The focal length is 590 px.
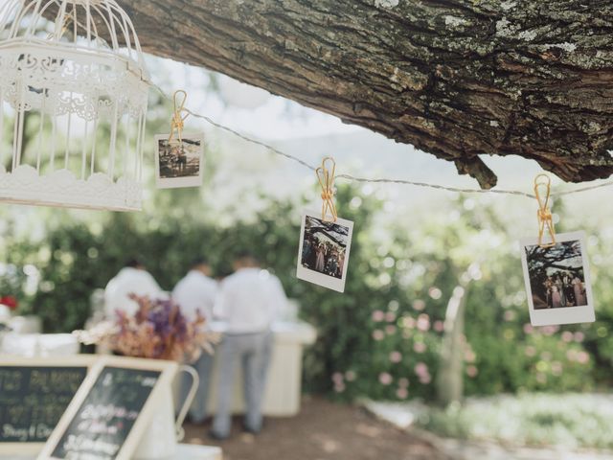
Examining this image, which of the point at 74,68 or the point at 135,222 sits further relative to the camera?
the point at 135,222

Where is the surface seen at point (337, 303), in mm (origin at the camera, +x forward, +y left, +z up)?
(7152, -379, -891)

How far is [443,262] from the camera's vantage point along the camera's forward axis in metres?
7.43

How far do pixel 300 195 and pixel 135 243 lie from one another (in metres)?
2.18

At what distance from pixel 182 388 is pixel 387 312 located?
8.90 ft

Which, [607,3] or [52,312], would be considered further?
[52,312]

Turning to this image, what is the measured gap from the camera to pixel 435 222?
6.73 metres

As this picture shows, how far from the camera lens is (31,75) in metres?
1.38

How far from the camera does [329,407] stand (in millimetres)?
6836

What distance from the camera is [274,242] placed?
23.5ft

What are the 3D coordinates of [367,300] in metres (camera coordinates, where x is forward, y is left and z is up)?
(7.27, -0.75, -0.87)

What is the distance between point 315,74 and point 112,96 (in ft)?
1.69

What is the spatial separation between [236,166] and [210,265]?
40.5 ft

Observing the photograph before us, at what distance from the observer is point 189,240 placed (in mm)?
7340

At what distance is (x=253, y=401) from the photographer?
5.68m

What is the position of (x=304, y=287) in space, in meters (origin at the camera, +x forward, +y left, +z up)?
(7.21, 0.03, -0.70)

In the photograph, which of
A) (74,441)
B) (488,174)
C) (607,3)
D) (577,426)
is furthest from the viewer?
(577,426)

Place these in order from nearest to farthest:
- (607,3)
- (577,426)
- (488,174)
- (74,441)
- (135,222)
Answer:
(607,3)
(488,174)
(74,441)
(577,426)
(135,222)

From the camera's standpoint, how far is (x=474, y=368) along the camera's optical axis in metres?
7.50

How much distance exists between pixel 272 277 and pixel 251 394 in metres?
1.63

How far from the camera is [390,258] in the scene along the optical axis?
23.6ft

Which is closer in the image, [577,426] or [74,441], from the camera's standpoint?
[74,441]

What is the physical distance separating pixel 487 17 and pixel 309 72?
0.45 metres
